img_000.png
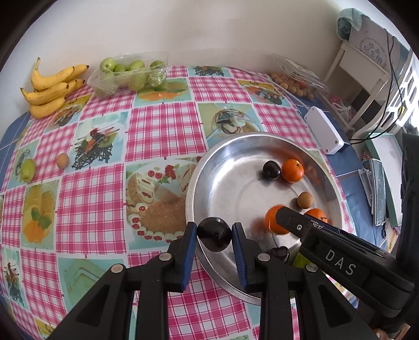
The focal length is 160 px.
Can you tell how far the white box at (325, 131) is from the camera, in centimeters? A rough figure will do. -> 27
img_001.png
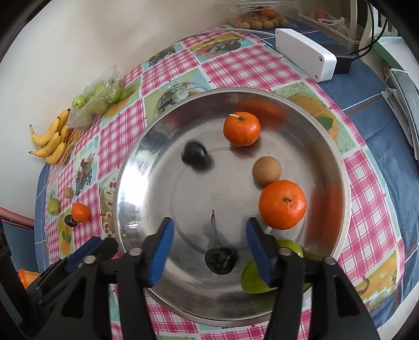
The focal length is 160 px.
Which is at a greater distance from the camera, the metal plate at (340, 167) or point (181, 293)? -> point (181, 293)
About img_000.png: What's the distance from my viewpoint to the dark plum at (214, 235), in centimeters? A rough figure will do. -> 11
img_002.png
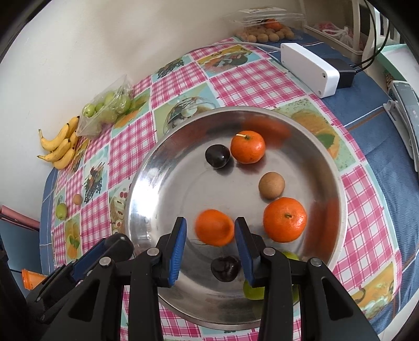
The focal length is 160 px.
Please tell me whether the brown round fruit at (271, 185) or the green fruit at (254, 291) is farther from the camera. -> brown round fruit
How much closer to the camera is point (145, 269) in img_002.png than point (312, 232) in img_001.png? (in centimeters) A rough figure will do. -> 5
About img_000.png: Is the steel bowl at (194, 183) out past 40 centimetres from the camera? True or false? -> false
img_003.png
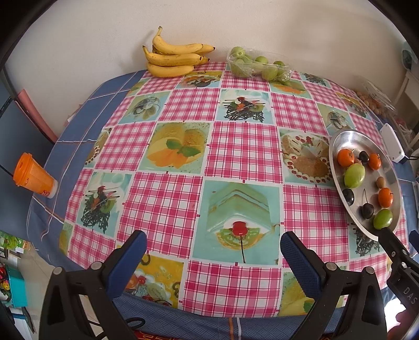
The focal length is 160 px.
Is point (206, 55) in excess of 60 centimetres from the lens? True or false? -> false
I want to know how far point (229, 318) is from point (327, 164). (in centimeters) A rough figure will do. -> 29
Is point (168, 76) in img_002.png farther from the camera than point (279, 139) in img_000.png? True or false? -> true
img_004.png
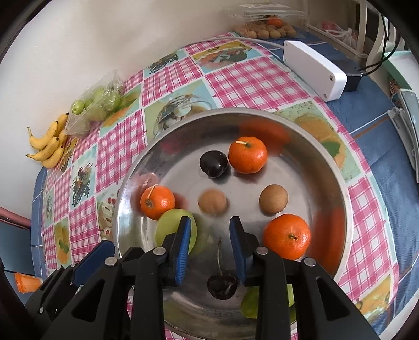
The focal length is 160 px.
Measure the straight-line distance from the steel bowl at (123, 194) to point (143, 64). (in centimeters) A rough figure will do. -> 36
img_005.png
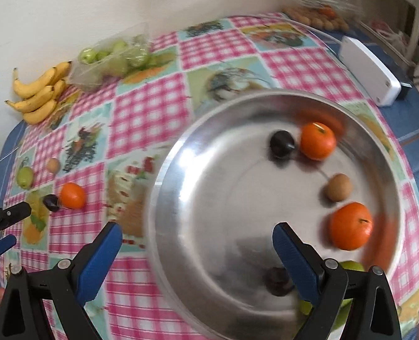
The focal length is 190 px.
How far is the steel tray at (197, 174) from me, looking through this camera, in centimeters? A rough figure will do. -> 18
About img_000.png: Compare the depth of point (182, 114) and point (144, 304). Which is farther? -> point (182, 114)
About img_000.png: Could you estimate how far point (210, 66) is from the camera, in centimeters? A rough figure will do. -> 37
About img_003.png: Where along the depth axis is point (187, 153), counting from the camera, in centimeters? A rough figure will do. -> 26
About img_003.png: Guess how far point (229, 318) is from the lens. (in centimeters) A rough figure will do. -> 15
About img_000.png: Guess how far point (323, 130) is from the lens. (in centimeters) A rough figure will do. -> 27
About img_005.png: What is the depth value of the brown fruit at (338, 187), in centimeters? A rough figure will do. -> 13
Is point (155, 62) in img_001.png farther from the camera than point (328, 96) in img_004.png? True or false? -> true
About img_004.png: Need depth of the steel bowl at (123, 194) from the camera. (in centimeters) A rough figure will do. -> 16
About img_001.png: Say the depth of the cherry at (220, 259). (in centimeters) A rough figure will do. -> 12
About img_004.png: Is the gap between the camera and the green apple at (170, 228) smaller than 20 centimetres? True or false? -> true
